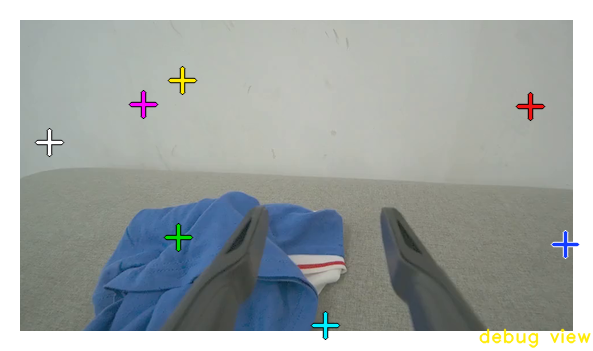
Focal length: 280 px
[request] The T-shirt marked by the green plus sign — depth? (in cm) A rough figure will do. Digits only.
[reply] 24
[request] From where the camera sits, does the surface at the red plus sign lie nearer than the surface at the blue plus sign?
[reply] no
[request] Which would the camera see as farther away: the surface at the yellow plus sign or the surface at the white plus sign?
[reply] surface at the white plus sign
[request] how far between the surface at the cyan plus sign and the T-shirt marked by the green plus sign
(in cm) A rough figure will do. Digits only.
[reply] 14
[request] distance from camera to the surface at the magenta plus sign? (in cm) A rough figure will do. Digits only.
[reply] 61
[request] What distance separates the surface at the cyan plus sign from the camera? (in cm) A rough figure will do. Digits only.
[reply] 22
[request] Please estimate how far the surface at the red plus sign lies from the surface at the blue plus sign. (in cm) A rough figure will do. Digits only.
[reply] 26
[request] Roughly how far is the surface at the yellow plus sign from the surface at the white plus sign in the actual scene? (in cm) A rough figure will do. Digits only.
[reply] 44
